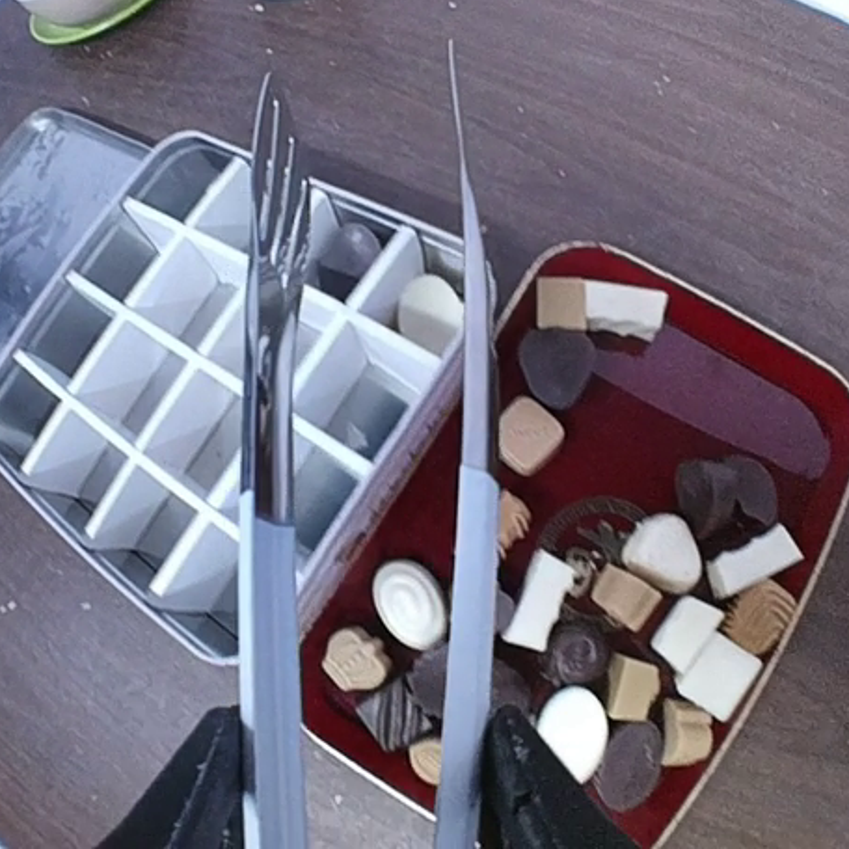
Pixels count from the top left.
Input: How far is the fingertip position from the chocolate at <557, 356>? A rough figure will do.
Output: 7 in
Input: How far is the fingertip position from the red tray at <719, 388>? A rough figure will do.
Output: 9 in
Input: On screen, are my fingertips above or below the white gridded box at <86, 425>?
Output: below
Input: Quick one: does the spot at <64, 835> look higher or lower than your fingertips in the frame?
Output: lower
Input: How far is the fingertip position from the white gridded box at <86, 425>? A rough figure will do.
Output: 9 in
